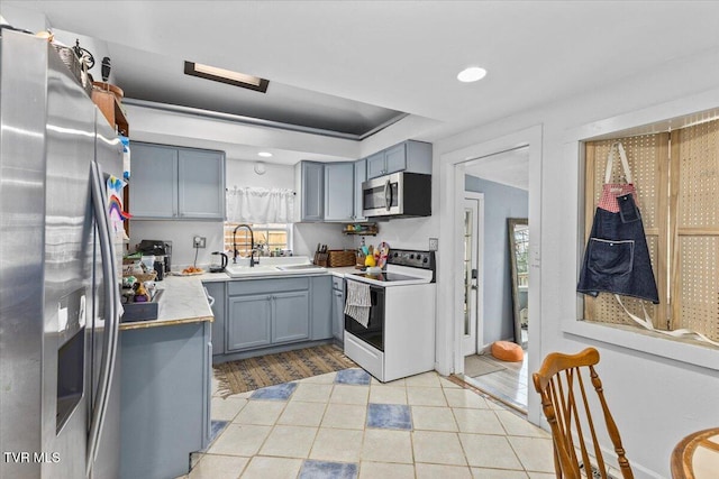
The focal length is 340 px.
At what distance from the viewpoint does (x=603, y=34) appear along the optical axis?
5.01 ft

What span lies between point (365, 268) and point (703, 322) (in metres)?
2.94

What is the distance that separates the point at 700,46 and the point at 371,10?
158cm

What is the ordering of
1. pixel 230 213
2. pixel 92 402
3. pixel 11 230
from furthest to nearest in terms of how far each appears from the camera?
pixel 230 213 > pixel 92 402 > pixel 11 230

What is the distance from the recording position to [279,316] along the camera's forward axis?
3654 millimetres

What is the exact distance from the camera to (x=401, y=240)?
377 centimetres

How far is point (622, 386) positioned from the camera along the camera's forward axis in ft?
6.35

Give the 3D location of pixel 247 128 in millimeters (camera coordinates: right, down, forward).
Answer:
(-1110, -1105, 3354)

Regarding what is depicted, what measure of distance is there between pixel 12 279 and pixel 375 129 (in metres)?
3.36

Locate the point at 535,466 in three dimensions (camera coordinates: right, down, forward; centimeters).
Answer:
(102, 132, 196)

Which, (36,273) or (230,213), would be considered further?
(230,213)

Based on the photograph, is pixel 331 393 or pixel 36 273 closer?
pixel 36 273

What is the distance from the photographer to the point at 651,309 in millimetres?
1905

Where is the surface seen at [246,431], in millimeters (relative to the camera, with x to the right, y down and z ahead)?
(-761, 1295, 2275)

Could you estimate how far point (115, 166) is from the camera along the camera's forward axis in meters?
1.30

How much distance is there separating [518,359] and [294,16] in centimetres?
383

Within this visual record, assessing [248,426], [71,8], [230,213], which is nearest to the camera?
[71,8]

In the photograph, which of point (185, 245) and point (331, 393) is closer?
point (331, 393)

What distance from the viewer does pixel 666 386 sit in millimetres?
1764

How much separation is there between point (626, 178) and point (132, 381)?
2.93 metres

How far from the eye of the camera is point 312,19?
4.77 feet

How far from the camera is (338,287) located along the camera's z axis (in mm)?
3867

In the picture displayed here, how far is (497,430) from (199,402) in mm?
1942
